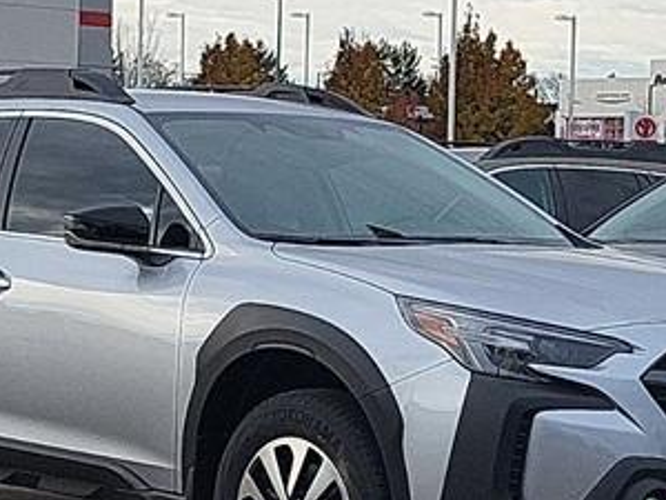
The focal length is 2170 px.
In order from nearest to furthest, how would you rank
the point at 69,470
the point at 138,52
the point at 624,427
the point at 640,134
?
the point at 624,427 < the point at 69,470 < the point at 640,134 < the point at 138,52

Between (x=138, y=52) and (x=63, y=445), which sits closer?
(x=63, y=445)

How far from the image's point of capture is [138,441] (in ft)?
23.4

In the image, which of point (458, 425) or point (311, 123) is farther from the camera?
point (311, 123)

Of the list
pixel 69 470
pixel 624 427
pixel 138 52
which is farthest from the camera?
pixel 138 52

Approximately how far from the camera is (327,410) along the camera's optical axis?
6.56 meters

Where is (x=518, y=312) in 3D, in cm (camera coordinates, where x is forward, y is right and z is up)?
(634, 54, -18)

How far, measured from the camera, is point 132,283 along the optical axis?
23.6ft

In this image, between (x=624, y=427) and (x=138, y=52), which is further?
(x=138, y=52)

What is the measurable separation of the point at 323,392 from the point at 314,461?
23 cm

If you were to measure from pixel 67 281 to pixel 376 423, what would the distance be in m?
1.52

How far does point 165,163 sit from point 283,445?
1275 millimetres

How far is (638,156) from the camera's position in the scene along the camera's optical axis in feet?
53.0

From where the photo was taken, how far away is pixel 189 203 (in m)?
7.26

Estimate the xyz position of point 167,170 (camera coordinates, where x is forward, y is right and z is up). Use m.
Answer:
(7.42, -0.57, 0.27)

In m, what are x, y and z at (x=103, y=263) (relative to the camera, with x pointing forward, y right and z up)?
(7.34, -0.78, -0.05)

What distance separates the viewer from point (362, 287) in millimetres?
6607

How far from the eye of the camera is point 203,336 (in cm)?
692

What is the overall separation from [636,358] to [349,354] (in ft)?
2.79

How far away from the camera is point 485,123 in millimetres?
79662

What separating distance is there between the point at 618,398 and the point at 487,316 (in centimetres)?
45

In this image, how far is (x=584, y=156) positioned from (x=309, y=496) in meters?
9.71

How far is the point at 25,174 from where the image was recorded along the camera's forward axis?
26.1 ft
